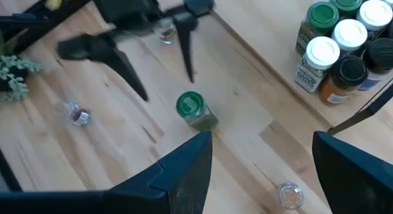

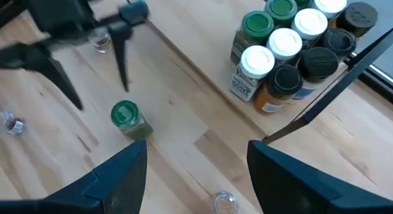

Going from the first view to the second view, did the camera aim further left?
No.
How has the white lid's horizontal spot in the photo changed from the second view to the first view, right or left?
Right.
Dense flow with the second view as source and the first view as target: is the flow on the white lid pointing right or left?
Right.
